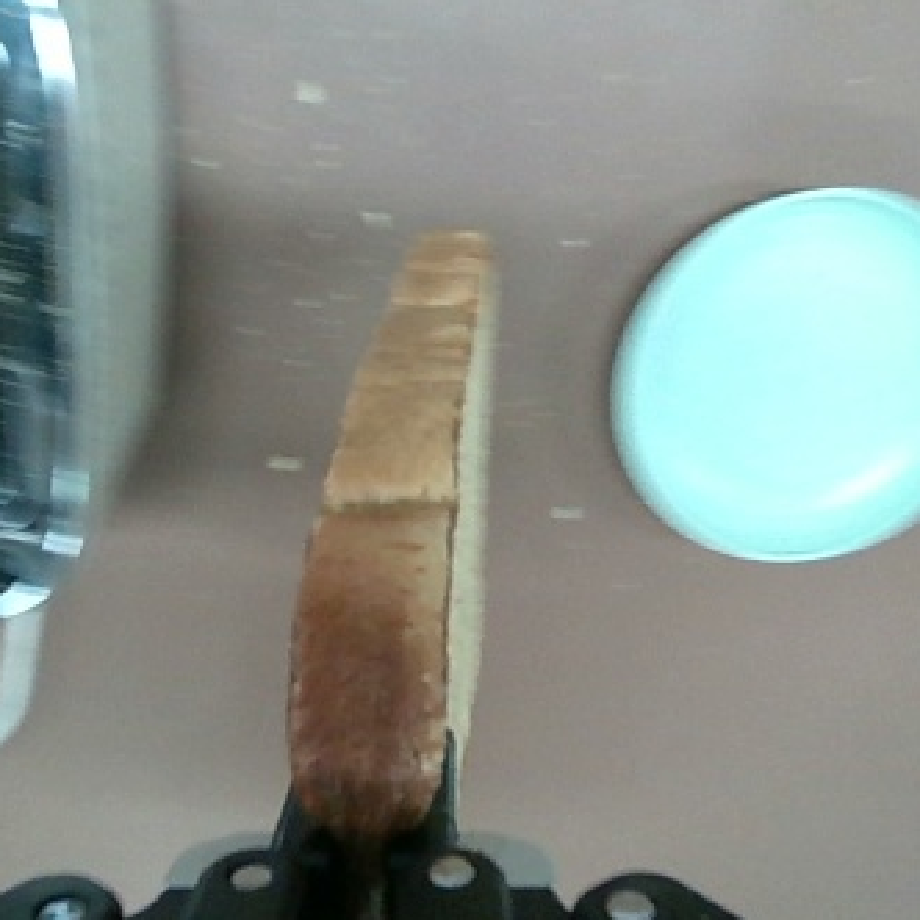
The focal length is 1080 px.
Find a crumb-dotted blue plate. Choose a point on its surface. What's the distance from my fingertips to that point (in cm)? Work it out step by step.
Where the fingertips would meet: at (376, 789), depth ≈ 16.4 cm
Crumb-dotted blue plate: at (813, 369), depth ≈ 55.8 cm
Forward = object depth - fingertip depth = 55.8 - 16.4 = 39.4 cm
Right of the fingertips ≈ 20.2 cm
Down from the fingertips ≈ -6.9 cm
Distance = √(forward² + right² + down²) = √(39.4² + 20.2² + (-6.9)²) = 44.8 cm
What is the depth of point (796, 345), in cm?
55.3
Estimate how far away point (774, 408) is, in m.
0.564
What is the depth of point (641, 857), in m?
0.660
